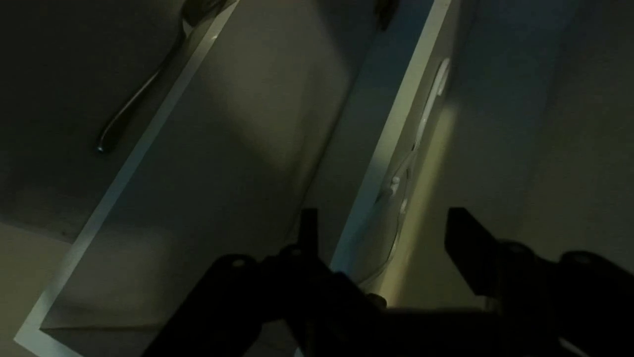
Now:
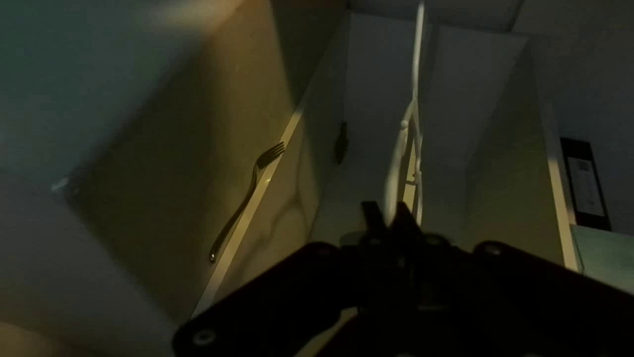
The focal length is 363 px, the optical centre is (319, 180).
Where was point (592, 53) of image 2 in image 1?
out of view
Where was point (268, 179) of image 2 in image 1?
[215, 35]
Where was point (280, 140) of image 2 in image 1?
out of view
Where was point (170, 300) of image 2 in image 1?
[9, 203]
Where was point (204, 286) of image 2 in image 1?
[101, 183]
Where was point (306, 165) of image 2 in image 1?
[311, 25]
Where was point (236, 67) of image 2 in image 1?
out of view
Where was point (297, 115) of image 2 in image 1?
out of view
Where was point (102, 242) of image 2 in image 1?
out of view
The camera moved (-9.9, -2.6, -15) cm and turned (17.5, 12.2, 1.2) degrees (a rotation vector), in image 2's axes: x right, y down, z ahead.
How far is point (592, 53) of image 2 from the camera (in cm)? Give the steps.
Match in image 1: out of view, so can't triangulate
Depth by eye: about 71.7 cm
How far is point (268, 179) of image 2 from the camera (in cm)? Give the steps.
Match in image 1: (215, 35)
Lens distortion: small
Without the rotation = (215, 35) rotated by (-17.5, -12.2, -1.2) degrees = (133, 149)
Parallax in x = 133 - 268 = -135 px
Pixels from centre = 133 - 319 = -186 px
Depth = (focal length * move right - pixels from centre * move ahead) / parallax = (363 * (-9.9) - (-186) * (-15)) / (-135) = (-3593.7 - 2790) / (-135) = -6383.7 / (-135) = 47.3 cm
